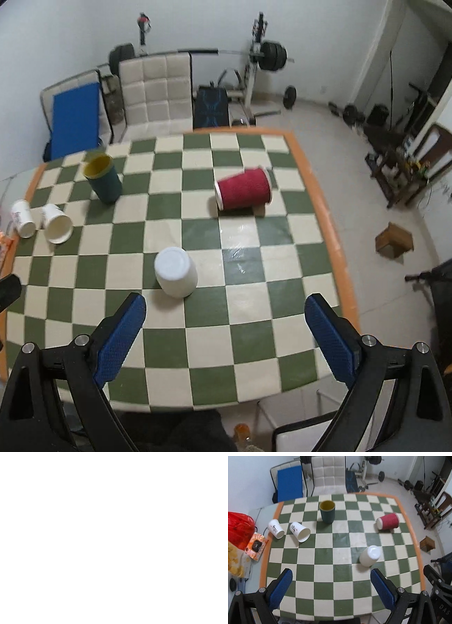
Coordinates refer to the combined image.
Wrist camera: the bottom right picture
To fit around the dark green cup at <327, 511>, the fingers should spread 7 cm.
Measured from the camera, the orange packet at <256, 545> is 40 cm away.
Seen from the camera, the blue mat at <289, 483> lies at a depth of 89 cm.
